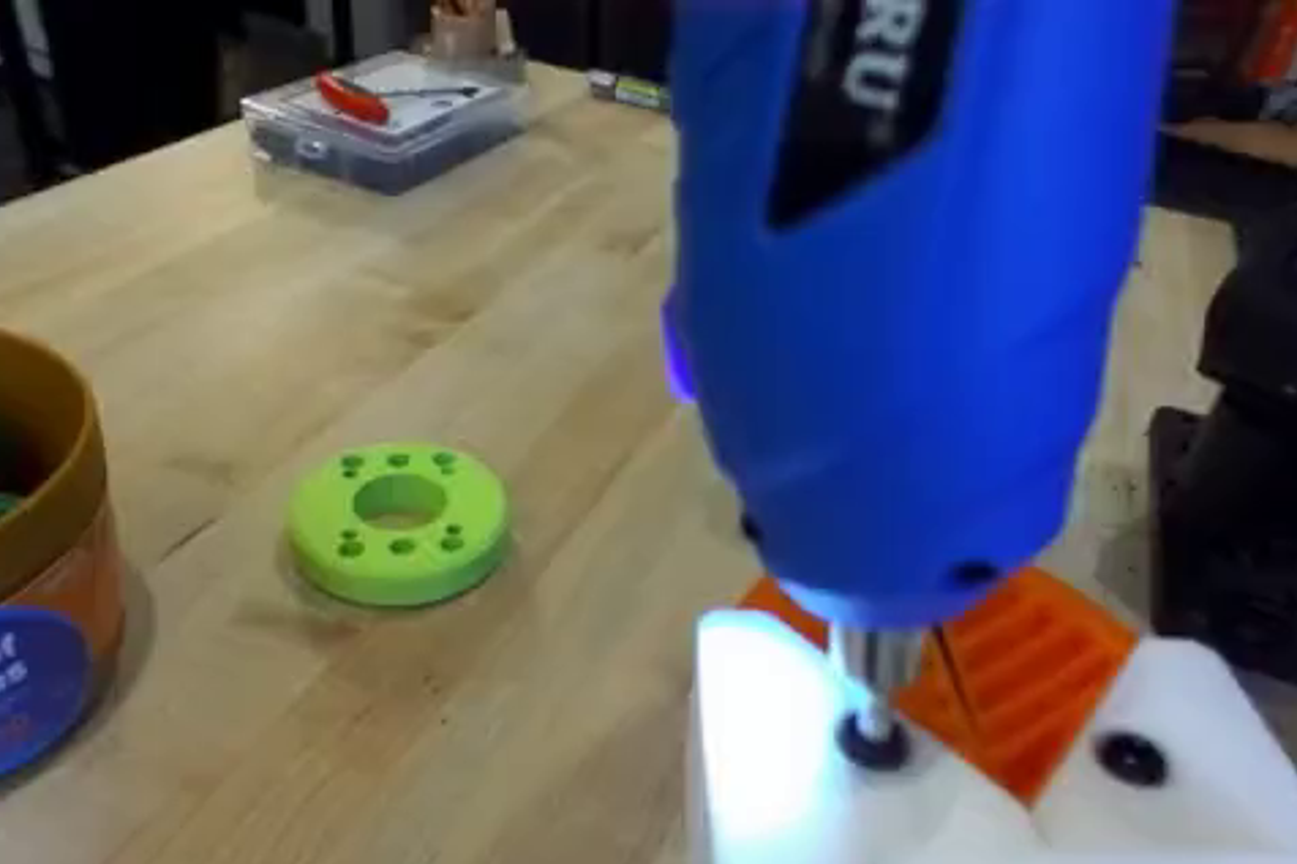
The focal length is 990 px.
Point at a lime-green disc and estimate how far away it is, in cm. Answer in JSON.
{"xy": [401, 505], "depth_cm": 42.5}
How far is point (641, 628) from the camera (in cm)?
39.2
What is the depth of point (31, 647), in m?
0.285
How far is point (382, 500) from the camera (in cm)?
42.2
